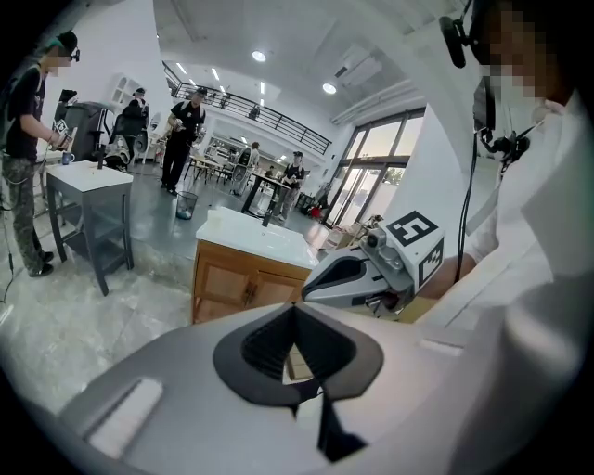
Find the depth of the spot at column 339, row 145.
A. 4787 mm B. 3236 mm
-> A.
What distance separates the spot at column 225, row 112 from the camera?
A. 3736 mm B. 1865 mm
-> A.
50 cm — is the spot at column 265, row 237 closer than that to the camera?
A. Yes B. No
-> B.
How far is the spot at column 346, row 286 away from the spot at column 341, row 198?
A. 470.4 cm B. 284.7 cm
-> A.
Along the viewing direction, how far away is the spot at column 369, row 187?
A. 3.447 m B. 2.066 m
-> A.
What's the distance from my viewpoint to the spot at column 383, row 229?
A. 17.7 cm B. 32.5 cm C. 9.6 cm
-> A.
